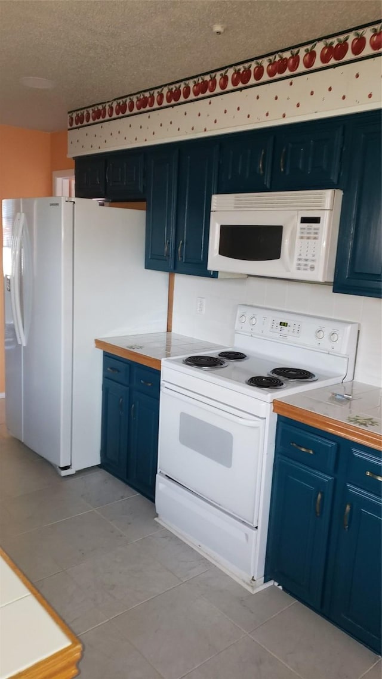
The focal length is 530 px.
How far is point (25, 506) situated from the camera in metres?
3.05

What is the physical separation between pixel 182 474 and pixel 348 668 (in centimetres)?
113

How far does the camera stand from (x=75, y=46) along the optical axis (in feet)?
8.46

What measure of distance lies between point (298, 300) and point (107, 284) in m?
1.26

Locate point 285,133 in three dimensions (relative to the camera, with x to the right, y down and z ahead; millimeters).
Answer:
(453, -990, 2516)

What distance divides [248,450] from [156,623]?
2.65 feet

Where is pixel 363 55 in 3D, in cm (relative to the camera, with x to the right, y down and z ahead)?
(72, -118, 218)

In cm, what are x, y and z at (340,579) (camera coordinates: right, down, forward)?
(60, 96, 210)

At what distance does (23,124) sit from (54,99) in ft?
3.38

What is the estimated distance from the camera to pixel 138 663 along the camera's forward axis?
1.97 metres

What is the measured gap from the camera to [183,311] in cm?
364

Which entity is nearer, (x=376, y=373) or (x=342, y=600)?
(x=342, y=600)

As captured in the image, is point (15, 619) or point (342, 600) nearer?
point (15, 619)

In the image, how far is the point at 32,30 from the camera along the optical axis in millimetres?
2402

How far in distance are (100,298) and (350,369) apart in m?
1.65

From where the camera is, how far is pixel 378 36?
2117 mm

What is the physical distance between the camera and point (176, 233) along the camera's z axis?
323cm

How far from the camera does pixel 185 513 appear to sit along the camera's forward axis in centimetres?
274

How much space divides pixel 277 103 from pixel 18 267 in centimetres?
199

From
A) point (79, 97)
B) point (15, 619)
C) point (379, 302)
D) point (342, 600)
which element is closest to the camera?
point (15, 619)

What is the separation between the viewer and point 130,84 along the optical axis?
3178 millimetres

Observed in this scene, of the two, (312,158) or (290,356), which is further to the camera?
(290,356)

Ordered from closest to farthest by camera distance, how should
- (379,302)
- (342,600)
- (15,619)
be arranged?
(15,619), (342,600), (379,302)
